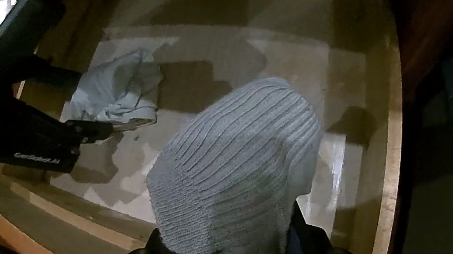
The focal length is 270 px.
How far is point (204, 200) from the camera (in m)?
0.09
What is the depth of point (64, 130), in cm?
17.5
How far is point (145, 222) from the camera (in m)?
0.23
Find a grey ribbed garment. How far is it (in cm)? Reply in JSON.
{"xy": [235, 171], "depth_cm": 8.8}
